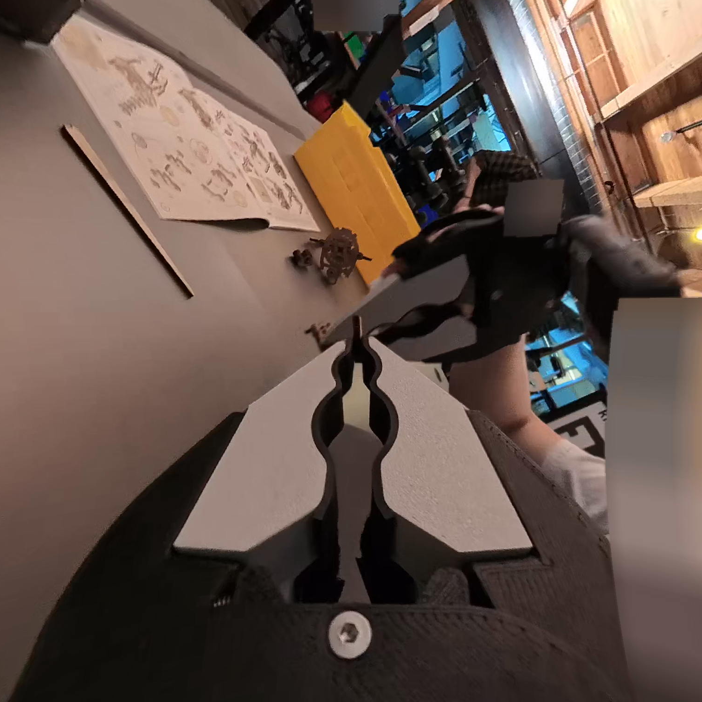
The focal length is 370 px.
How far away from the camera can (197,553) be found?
63 mm

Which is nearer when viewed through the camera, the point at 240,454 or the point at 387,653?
the point at 387,653

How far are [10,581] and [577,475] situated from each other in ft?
1.447

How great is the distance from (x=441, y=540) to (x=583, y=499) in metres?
0.395

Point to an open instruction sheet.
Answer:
(185, 156)

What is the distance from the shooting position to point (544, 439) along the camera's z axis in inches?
16.22

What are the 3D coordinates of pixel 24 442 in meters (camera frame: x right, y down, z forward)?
(-0.112, 0.033, 0.130)

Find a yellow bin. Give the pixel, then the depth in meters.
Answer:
(359, 190), 0.568 meters

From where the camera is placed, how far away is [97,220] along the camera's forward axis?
0.670 ft

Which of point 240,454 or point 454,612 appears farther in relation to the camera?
point 240,454

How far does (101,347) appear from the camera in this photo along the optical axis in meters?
0.172

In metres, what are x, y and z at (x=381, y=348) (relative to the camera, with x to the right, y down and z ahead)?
(0.010, 0.000, 0.123)

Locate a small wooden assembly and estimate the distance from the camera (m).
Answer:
(337, 253), 0.448 m

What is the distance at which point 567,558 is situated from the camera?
59 millimetres

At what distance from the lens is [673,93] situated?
4.034m

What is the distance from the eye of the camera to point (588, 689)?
0.136 ft

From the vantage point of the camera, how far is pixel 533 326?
0.832 ft

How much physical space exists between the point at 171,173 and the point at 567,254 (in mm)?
271

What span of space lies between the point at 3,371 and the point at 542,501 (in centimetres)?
17.4

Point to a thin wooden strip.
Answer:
(125, 209)

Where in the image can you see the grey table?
(36, 315)
